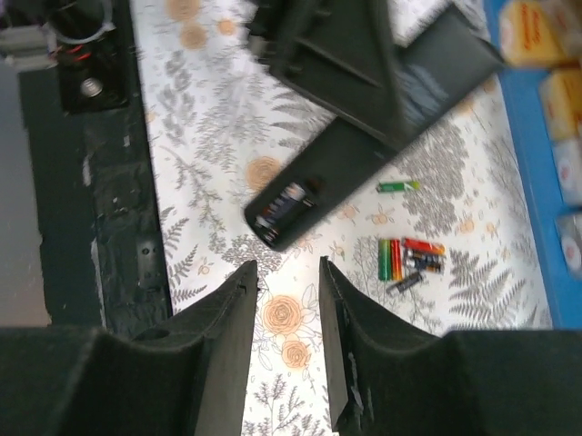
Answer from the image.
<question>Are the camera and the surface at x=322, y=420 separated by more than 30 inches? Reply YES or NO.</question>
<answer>NO.</answer>
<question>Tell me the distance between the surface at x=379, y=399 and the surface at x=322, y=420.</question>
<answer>Roughly 13.5 inches.</answer>
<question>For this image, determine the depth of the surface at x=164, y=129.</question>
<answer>Approximately 14.9 inches.</answer>
